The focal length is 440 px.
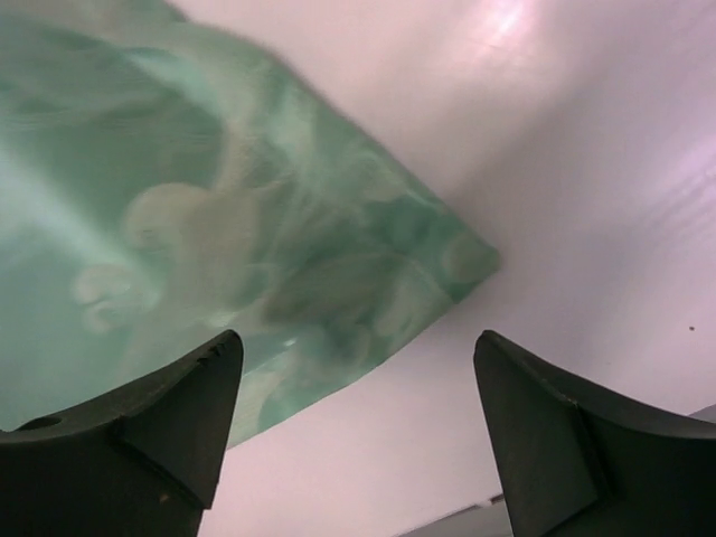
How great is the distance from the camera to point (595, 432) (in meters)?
0.072

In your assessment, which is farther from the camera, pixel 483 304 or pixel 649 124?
pixel 483 304

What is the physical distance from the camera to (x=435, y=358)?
0.208 metres

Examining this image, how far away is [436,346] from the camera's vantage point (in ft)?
0.668

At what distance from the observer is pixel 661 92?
0.128 meters

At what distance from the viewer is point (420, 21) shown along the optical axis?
14.1 centimetres

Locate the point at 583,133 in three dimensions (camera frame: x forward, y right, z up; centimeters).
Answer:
(14.0, 7.2, 4.5)

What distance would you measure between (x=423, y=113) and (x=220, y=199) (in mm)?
83

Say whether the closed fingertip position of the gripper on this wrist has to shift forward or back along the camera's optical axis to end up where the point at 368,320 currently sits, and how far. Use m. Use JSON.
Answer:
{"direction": "forward", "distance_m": 0.042}

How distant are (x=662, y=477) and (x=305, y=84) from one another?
156 mm

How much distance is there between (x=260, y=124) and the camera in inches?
6.65

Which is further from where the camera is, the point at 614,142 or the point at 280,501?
the point at 280,501

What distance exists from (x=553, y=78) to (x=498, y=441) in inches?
4.37

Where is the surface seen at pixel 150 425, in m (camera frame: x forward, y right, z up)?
(0.083, -0.040, -0.029)

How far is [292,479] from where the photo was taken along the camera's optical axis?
0.306 m

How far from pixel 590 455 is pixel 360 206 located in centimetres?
11.9

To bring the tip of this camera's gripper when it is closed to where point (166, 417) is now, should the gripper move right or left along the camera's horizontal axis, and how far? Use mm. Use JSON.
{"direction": "left", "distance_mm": 38}

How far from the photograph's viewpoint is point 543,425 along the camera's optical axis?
0.304ft

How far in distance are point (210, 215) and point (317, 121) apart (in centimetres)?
5.5

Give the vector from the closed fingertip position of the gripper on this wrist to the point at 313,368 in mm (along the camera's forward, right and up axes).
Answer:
(52, -19, -20)

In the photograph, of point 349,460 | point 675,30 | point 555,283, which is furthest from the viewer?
point 349,460

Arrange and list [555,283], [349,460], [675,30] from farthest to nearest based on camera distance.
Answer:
[349,460]
[555,283]
[675,30]

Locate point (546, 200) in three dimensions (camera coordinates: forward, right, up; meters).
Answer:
(0.154, 0.066, 0.025)

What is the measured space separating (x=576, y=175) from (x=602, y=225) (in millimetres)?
21

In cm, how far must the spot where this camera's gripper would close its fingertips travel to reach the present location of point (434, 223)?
5.6

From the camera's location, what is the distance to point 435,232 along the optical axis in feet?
0.556
